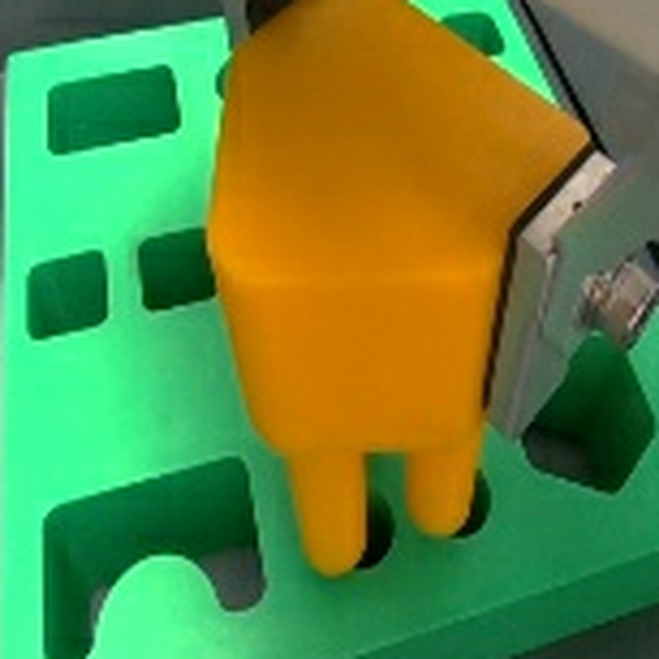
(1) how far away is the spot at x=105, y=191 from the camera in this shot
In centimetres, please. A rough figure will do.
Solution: 27 centimetres
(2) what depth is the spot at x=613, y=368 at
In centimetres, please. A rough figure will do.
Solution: 24 centimetres
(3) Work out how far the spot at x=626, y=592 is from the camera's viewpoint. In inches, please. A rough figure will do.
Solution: 9 inches
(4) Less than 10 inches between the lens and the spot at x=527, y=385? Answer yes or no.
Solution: yes
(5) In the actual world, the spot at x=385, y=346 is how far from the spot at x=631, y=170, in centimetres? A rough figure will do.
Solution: 5 centimetres
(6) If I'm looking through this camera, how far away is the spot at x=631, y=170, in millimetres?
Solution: 102 millimetres
